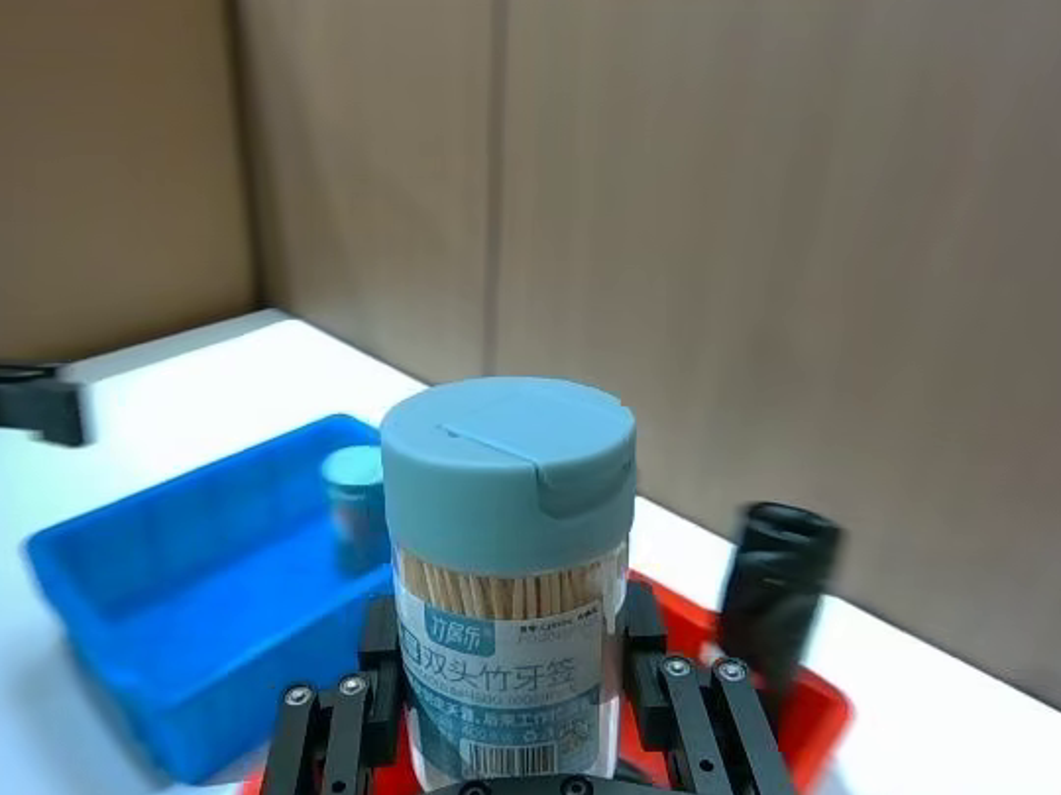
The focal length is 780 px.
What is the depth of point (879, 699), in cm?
46.6
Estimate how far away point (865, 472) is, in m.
0.50
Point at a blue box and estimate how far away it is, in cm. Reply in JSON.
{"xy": [205, 595], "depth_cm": 51.7}
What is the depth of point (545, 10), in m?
0.57
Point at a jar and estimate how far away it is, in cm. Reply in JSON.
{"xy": [509, 472], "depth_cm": 12.1}
